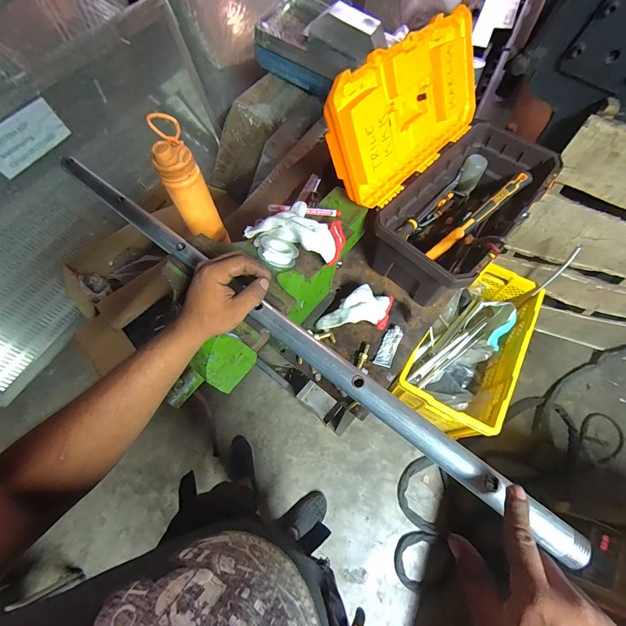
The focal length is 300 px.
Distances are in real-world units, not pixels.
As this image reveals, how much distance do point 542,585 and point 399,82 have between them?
2.279ft

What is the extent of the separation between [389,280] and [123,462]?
120.5 cm

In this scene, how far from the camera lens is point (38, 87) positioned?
1072 mm

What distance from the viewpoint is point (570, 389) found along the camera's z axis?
1.334 metres

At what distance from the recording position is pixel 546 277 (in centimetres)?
116.3

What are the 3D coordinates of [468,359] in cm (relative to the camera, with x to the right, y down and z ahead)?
(61.1, 18.4, 119.2)

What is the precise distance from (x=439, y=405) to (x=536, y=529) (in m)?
0.768

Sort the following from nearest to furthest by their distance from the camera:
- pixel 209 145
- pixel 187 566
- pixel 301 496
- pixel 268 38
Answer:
pixel 187 566
pixel 301 496
pixel 268 38
pixel 209 145

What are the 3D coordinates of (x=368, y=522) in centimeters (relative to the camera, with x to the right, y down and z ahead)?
(20.7, 77.9, 112.6)

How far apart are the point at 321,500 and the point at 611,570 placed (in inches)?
31.69

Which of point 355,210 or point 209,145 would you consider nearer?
point 355,210

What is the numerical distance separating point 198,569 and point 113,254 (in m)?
1.380

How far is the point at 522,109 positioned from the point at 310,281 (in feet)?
4.397

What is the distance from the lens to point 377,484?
1.188 m

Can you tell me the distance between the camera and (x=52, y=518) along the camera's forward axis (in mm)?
305

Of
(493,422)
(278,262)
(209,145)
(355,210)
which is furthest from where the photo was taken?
(209,145)

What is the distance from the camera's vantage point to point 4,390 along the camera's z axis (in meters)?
1.179

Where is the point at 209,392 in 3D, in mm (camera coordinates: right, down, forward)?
(-444, 340, 1293)

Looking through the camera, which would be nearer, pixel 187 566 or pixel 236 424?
pixel 187 566

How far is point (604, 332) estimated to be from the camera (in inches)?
52.03

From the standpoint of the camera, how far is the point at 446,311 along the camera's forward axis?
4.186ft

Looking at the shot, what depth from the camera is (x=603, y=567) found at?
76.0 cm
